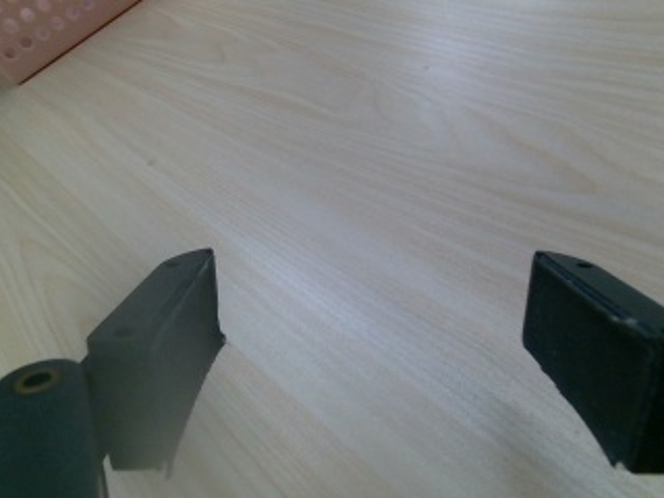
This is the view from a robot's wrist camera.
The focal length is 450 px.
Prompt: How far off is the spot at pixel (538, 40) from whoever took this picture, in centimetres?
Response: 23 centimetres

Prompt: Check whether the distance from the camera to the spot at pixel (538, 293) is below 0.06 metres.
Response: No

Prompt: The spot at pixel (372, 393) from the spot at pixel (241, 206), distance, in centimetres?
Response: 11 centimetres

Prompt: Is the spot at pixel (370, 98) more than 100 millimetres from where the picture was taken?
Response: Yes

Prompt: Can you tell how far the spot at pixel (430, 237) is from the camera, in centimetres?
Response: 18 centimetres

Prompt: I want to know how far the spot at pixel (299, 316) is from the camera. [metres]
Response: 0.17 metres

